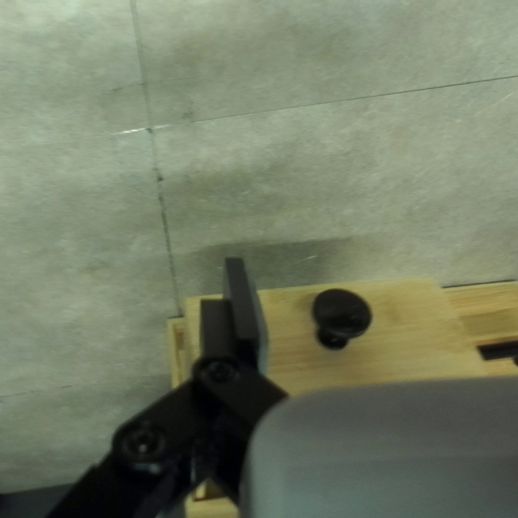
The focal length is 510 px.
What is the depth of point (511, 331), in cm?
44.1
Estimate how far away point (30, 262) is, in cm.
38.4
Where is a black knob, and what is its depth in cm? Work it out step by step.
Pixel: (341, 310)
Edges: (316, 323), (370, 311)
Size in the image = √((370 − 316)² + (323 − 311)²) = 55 px
Actual size ≈ 2.9 cm
Depth = focal length × actual size / size in the image = 510 × 2.9 / 55 = 26.9 cm
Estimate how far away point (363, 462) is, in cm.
6.9
